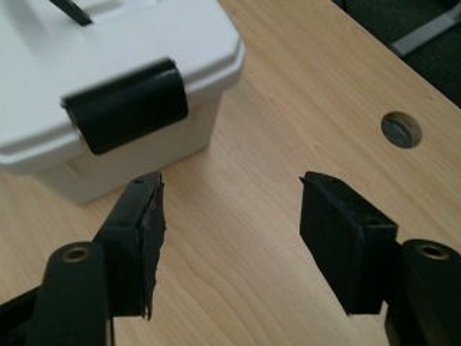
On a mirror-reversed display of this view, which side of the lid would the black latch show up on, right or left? left
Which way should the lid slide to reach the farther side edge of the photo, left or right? right
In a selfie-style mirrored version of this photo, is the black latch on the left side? no
